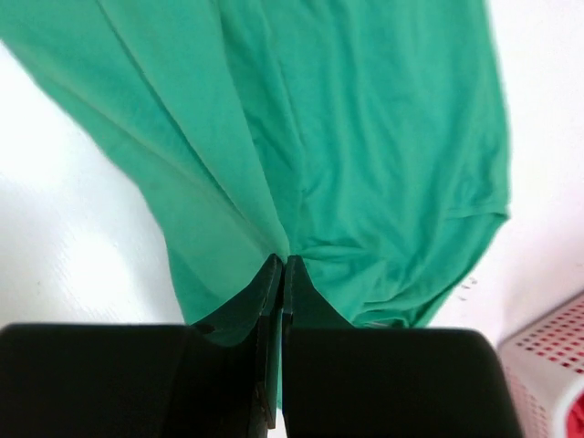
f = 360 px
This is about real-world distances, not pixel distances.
Next, the distance between the point at [166, 302] and the point at [124, 76].
Answer:
roughly 6.7 in
which of the point at [551, 96] and the point at [239, 252] does the camera see from farther away
Answer:
It would be the point at [551, 96].
How far is the point at [124, 76] from me, looking through this camera?
Answer:
Approximately 9.1 in.
Where along the depth axis is the point at [28, 157], counting from the camera?
Answer:
I'd estimate 9.2 in.
So how far away from us is the point at [108, 271] in this picture?
Answer:
10.5 in.
